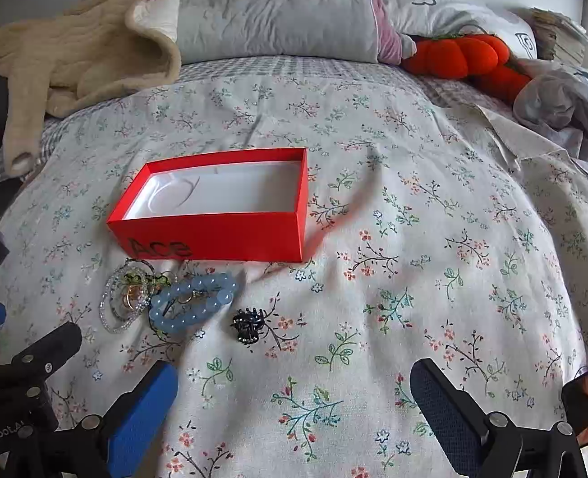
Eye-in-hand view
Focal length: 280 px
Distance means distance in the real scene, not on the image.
As the crow flies, the point at (157,205) to the point at (441,94) is 68 cm.
A string stretched from the point at (233,195) to the point at (133,328) would measure 15 cm.
In terms of distance to the camera, between the point at (233,195) and the point at (419,342) the larger belongs to the point at (233,195).
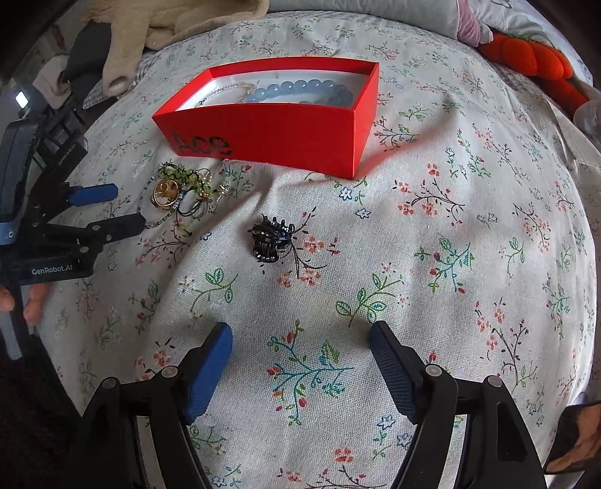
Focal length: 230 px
As the crow flies, the point at (390,441) to the point at (276,154) is 20 cm.
A string stretched from the point at (185,281) to the point at (320,245) would measure 8 cm.
In terms of distance to the camera, between the point at (255,132) and the point at (126,152) the larger belongs to the point at (126,152).
